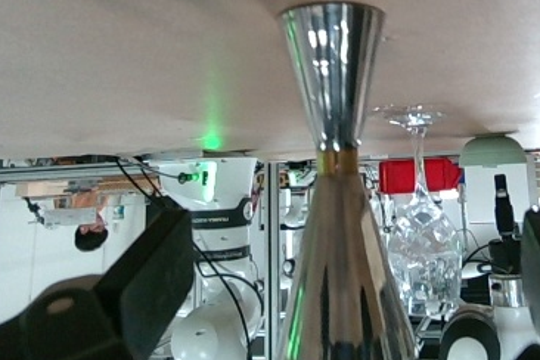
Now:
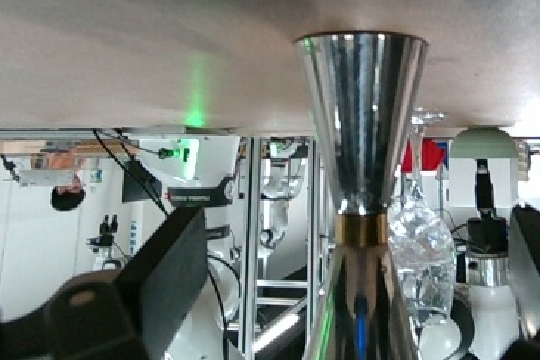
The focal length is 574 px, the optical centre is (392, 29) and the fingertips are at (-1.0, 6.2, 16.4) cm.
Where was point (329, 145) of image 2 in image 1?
[309, 99]
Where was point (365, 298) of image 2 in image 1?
[336, 230]
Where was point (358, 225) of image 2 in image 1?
[334, 159]
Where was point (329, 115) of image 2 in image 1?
[307, 74]
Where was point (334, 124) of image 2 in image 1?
[311, 81]
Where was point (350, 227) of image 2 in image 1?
[326, 162]
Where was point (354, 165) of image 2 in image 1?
[328, 110]
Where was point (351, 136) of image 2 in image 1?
[325, 89]
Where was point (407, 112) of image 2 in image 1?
[372, 69]
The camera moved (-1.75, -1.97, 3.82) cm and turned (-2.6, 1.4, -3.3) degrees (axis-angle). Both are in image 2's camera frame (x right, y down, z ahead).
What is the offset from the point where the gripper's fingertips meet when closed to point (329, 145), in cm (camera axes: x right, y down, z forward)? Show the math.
Match in image 1: (309, 99)
Lens distortion: small
Corrected for the turn = (309, 99) rotated by (2.6, -1.4, 3.3) degrees = (292, 68)
Parallax in y = 68 − 145 = -77 px
Pixels from centre = 68 − 29 = 39 px
Depth = (focal length × move down − pixels from centre × move ahead) ÷ parallax = (574 × (-1.97) − 39 × 3.82) ÷ (-77) = (-1130.78 − 148.98) ÷ (-77) = -1279.76 ÷ (-77) = 16.6 cm
Right of the camera = (x − centre x) × depth ÷ focal length = (329 − 392) × 16.6 ÷ 574 = -1.8 cm
Down from the camera = (y − centre y) × depth ÷ focal length = (145 − 29) × 16.6 ÷ 574 = 3.4 cm
From the fingertips = (right, down, depth) − fingertips = (-1.8, 3.4, 16.6) − (-1.0, 6.2, 16.4) = (-0.8, -2.8, 0.2) cm
Would the fingertips close on that exact spot? no
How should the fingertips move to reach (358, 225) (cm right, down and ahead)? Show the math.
Match in image 1: (334, 159)
Lens distortion: small
Corrected for the turn = (334, 159) rotated by (2.6, -1.4, 3.3) degrees = (314, 128)
Parallax in y = 128 − 225 = -97 px
Pixels from centre = 128 − 29 = 99 px
Depth = (focal length × move down − pixels from centre × move ahead) ÷ parallax = (574 × (-1.97) − 99 × 3.82) ÷ (-97) = (-1130.78 − 378.18) ÷ (-97) = -1508.96 ÷ (-97) = 15.6 cm
Right of the camera = (x − centre x) × depth ÷ focal length = (358 − 392) × 15.6 ÷ 574 = -0.9 cm
Down from the camera = (y − centre y) × depth ÷ focal length = (225 − 29) × 15.6 ÷ 574 = 5.3 cm
From the fingertips = (right, down, depth) − fingertips = (-0.9, 5.3, 15.6) − (-1.0, 6.2, 16.4) = (0.1, -0.9, -0.8) cm
Would the fingertips close on that exact spot? yes
